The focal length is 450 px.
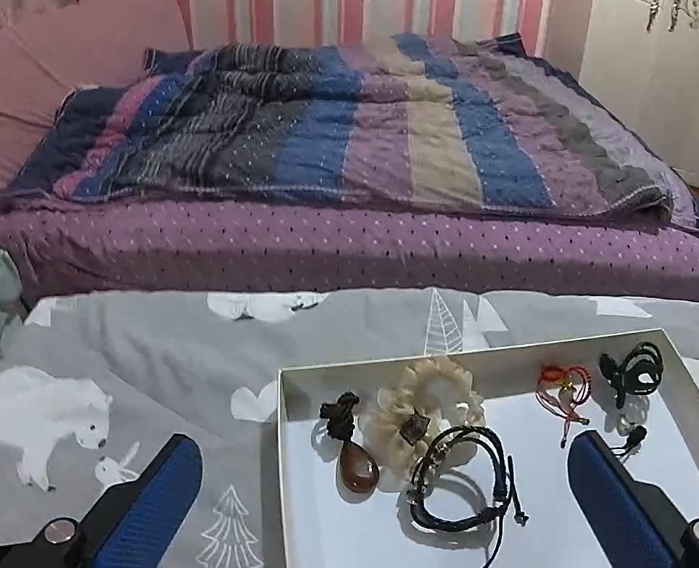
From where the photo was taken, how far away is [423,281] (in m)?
0.97

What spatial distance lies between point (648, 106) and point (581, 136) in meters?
1.21

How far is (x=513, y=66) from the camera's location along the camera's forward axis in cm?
193.9

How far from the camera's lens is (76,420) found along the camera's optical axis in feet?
0.97

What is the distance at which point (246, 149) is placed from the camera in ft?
3.70

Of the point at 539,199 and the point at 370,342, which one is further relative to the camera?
the point at 539,199

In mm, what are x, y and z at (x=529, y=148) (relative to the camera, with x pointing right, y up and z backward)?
(494, 385, -1139)

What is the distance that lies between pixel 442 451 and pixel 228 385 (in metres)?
0.17

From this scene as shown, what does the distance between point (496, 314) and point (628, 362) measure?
12.4cm

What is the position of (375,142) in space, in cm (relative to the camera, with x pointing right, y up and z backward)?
(6.4, 37.6, -114.8)

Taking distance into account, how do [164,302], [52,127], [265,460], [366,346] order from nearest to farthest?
[265,460], [366,346], [164,302], [52,127]

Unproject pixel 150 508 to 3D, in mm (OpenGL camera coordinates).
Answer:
(-45, -48, -82)

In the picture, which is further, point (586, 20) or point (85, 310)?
point (586, 20)

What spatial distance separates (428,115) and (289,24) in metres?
1.60

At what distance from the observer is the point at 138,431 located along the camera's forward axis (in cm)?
29.4

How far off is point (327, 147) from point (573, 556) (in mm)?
1062

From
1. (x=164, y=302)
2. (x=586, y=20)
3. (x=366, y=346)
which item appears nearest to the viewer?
(x=366, y=346)

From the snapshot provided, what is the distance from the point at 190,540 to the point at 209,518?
2.0 centimetres

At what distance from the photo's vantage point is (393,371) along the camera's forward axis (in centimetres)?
30.4

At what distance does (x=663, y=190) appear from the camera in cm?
90.1

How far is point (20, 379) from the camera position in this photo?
1.054ft

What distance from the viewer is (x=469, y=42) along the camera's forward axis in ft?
7.52

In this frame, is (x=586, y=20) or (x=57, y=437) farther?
(x=586, y=20)
